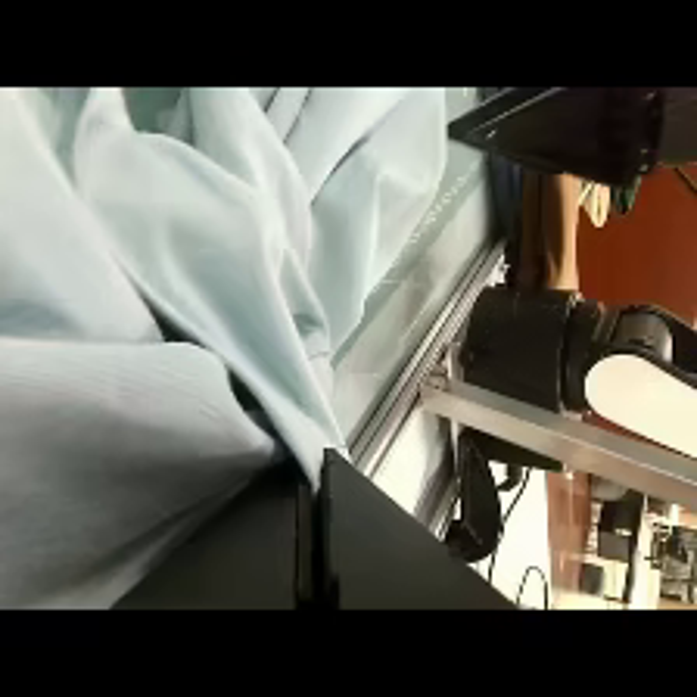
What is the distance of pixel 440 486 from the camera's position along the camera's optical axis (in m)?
0.599

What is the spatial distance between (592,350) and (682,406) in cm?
7.6

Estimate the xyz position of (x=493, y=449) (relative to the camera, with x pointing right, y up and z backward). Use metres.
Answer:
(0.137, -0.072, -0.607)

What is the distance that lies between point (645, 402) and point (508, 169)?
26.2cm

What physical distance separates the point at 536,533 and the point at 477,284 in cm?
46.7

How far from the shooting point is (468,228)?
613 millimetres

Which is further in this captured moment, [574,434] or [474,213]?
[474,213]

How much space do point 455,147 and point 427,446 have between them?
0.749ft

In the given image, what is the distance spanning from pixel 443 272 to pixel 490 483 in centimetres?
17.8

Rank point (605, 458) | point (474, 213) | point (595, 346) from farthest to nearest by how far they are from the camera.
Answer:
point (474, 213)
point (595, 346)
point (605, 458)

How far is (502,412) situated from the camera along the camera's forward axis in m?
0.484

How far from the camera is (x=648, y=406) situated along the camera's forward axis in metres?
0.490

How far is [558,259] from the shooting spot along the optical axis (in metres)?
0.694

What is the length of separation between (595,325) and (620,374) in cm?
5.7

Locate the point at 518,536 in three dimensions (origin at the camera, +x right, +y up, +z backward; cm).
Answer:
(22.4, -20.4, -86.6)

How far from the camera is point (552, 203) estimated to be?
668mm

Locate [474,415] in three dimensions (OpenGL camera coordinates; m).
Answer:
(0.099, -0.036, -0.496)

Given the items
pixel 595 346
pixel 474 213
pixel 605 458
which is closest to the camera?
pixel 605 458

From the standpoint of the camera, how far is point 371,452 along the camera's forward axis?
0.450 metres

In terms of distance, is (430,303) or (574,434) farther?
(430,303)

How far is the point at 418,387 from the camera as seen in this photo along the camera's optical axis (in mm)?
511

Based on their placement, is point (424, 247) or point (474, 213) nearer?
point (424, 247)

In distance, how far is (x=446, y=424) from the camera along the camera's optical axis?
59.6 centimetres
